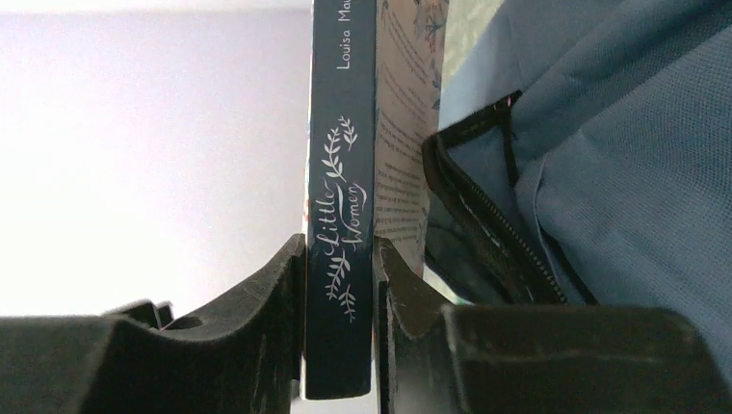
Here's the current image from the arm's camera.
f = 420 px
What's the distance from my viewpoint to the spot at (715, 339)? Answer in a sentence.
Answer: I'd say 12.9 cm.
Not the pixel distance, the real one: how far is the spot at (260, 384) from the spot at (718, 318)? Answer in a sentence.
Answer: It comes to 13.8 cm.
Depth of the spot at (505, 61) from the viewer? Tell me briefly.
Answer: Approximately 23.5 cm.
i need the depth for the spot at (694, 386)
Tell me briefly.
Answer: Estimated at 3.0 cm.
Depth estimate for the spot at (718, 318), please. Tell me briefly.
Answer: Around 12.8 cm.
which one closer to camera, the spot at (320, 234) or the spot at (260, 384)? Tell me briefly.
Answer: The spot at (260, 384).
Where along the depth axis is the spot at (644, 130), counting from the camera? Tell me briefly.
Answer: Maybe 14.9 cm.
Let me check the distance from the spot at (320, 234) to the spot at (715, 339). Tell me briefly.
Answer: approx 12.5 cm
